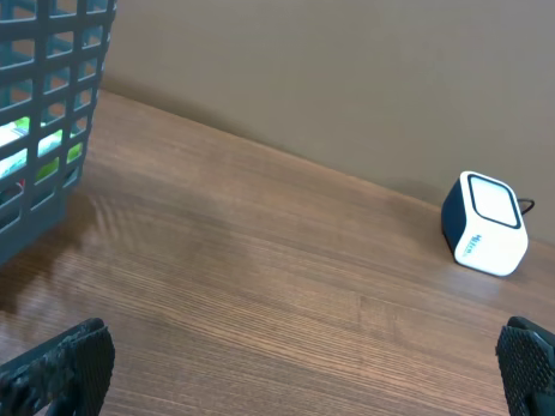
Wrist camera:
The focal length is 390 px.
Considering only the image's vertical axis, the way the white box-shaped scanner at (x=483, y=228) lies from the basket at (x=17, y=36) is down.
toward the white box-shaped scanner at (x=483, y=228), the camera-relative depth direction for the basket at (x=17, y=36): farther
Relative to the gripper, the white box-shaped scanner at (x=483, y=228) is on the right.
